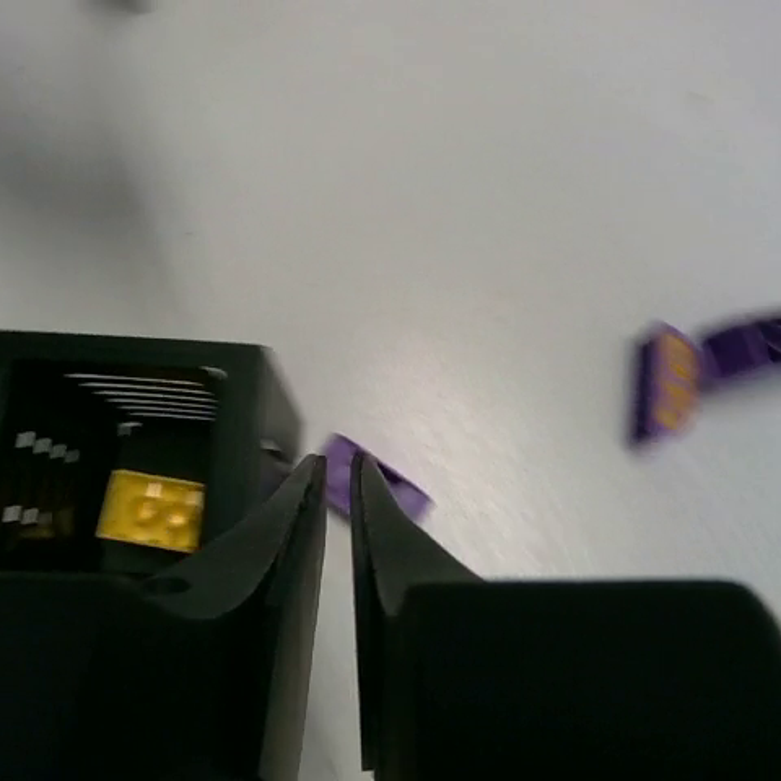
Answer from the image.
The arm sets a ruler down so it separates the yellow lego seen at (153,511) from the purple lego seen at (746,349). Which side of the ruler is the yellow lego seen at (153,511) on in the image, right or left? Left
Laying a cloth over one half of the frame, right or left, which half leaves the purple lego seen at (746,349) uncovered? Left
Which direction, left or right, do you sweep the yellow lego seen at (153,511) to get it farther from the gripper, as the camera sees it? Left
